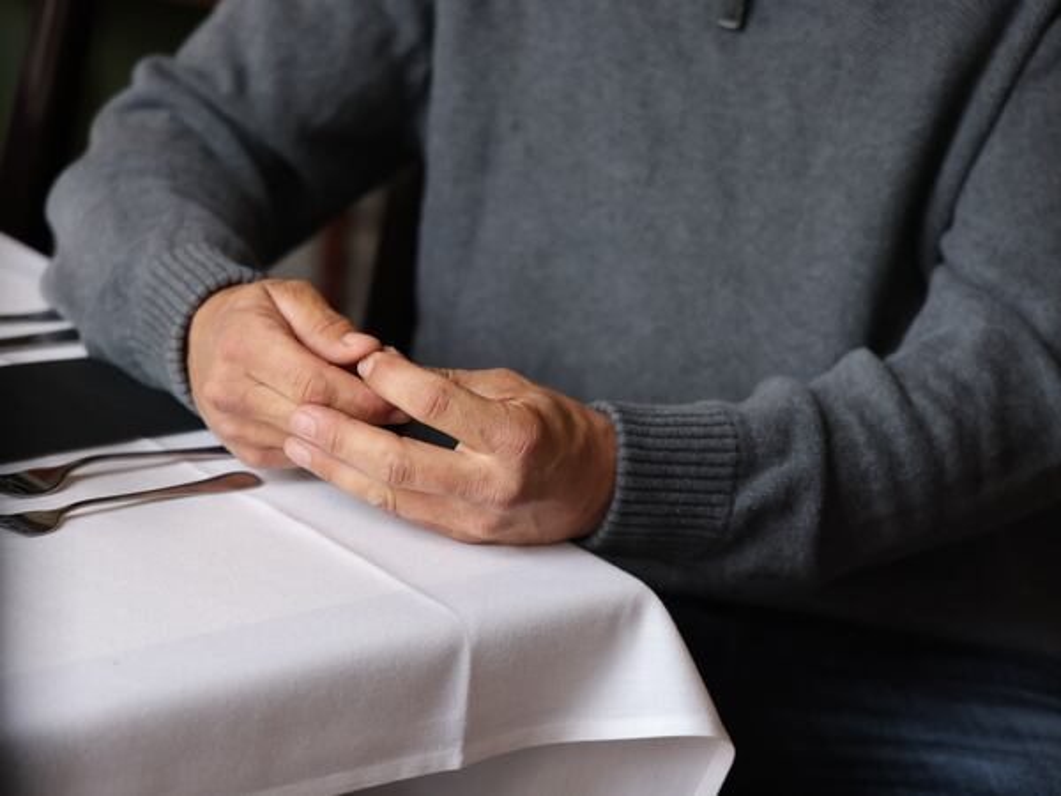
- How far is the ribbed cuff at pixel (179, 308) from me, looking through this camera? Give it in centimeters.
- 98.0 centimeters
